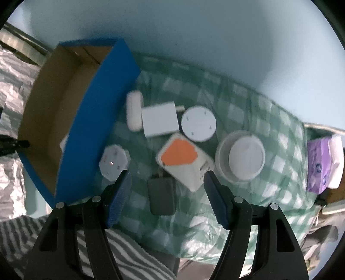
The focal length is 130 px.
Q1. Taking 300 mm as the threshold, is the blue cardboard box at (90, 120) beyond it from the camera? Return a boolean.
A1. False

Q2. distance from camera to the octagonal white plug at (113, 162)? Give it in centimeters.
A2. 22.4

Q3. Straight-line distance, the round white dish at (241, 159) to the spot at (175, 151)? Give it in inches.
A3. 4.0

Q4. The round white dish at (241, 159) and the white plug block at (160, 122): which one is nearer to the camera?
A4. round white dish

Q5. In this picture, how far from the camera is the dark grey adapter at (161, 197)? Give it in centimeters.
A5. 19.7

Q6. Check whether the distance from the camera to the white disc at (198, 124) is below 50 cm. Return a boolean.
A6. True

